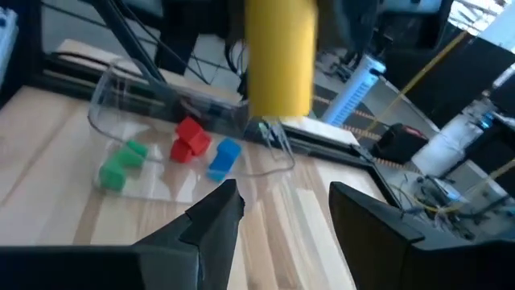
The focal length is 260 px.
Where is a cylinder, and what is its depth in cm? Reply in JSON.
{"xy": [279, 20], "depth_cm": 9.9}
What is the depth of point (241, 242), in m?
0.36
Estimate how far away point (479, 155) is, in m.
2.79
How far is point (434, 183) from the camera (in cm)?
281.6
